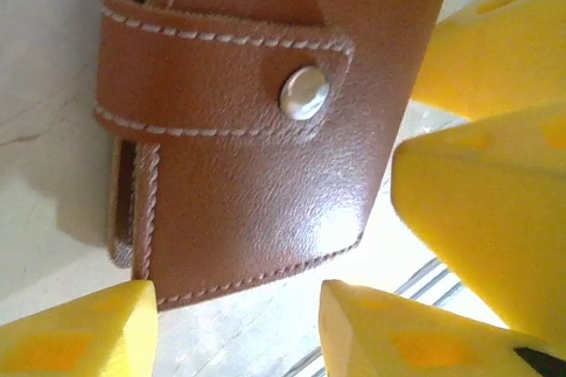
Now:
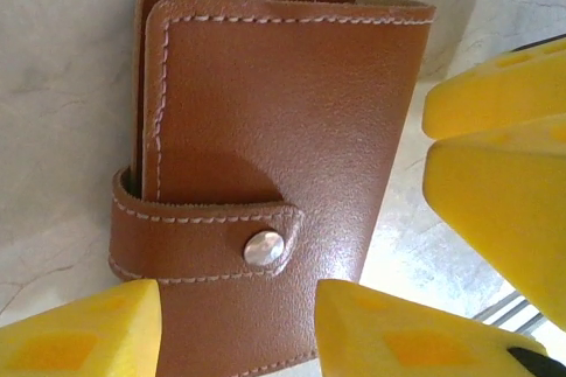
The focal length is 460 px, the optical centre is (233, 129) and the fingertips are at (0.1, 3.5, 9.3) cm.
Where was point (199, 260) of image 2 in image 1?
[223, 102]
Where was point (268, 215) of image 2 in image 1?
[315, 44]
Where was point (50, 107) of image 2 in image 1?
out of view
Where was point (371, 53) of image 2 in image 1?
out of view
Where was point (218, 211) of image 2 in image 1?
[254, 29]
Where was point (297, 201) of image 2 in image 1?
[346, 32]
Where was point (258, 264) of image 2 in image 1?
[295, 117]
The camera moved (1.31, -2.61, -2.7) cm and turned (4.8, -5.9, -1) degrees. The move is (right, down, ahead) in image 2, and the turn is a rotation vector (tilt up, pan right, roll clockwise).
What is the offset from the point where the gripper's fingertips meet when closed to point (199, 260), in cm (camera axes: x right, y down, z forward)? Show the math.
Same point in image 1: (223, 102)
Lens distortion: small
Without the rotation = (223, 102) rotated by (-4.8, 5.9, 1) degrees = (271, 141)
Shift in y = 141 - 260 = -119 px
Pixels from centre = 141 - 129 = 12 px
Depth = (focal length × move down - pixels from centre × move ahead) / shift = (460 × (-2.61) - 12 × (-2.7)) / (-119) = (-1200.6 - (-32.4)) / (-119) = -1168.2 / (-119) = 9.8 cm
Right of the camera = (x - centre x) × depth / focal length = (199 - 233) × 9.8 / 460 = -0.7 cm
Down from the camera = (y - centre y) × depth / focal length = (260 - 129) × 9.8 / 460 = 2.8 cm
Offset = (right, down, depth) - fingertips = (-0.7, 2.8, 9.8) - (0.1, 3.5, 9.3) = (-0.8, -0.7, 0.5) cm
Between the fingers? maybe
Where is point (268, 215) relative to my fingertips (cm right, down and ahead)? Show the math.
Same point in image 1: (315, 44)
Lens distortion: small
Without the rotation = (315, 44) rotated by (-4.8, 5.9, 1) degrees = (365, 84)
Shift in y = 84 - 215 = -131 px
Pixels from centre = 84 - 129 = -45 px
Depth = (focal length × move down - pixels from centre × move ahead) / shift = (460 × (-2.61) - (-45) × (-2.7)) / (-131) = (-1200.6 - 121.5) / (-131) = -1322.1 / (-131) = 10.1 cm
Right of the camera = (x - centre x) × depth / focal length = (268 - 233) × 10.1 / 460 = 0.8 cm
Down from the camera = (y - centre y) × depth / focal length = (215 - 129) × 10.1 / 460 = 1.9 cm
Offset = (right, down, depth) - fingertips = (0.8, 1.9, 10.1) - (0.1, 3.5, 9.3) = (0.7, -1.6, 0.8) cm
Between the fingers? maybe
